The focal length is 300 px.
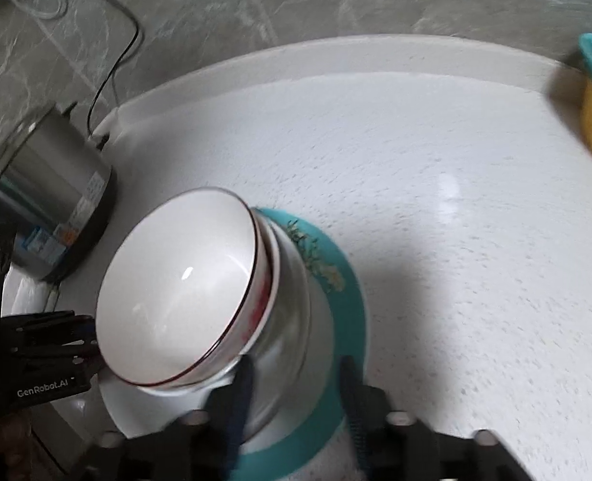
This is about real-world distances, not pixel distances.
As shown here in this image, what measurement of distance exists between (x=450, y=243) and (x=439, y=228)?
17mm

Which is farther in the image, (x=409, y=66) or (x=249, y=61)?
(x=249, y=61)

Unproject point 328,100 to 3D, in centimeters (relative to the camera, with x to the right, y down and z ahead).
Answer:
(4.3, -19.4, 37.2)

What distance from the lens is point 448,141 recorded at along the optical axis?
0.888 feet

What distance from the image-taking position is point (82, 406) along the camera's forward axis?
0.229 metres

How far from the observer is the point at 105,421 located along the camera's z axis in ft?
0.690

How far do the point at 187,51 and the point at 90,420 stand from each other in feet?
1.969

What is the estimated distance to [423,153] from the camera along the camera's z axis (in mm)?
269

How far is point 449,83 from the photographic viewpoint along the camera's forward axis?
1.091 ft

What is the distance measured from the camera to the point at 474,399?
0.478 ft

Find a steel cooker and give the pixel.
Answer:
(44, 196)

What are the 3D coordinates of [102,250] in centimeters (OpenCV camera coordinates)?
(-28.1, 0.4, 36.4)

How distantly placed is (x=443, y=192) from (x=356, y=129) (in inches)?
5.09

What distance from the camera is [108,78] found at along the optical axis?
500 mm

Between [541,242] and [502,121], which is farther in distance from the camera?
[502,121]

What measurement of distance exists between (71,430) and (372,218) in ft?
1.300

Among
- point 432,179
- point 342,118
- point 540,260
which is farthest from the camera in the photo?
point 342,118

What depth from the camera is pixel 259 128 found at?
0.378 meters
